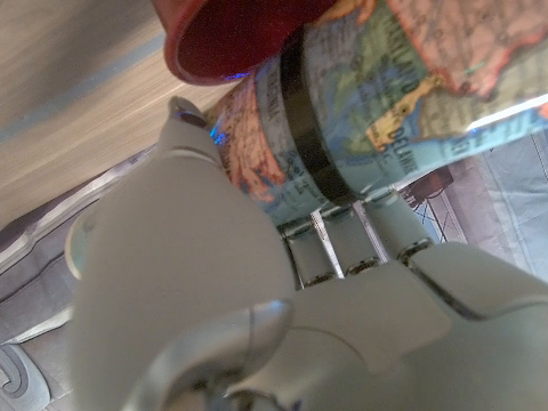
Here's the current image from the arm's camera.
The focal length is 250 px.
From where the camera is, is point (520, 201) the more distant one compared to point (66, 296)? no
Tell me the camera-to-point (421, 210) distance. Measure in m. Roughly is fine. 0.49
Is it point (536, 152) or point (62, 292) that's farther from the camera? point (62, 292)
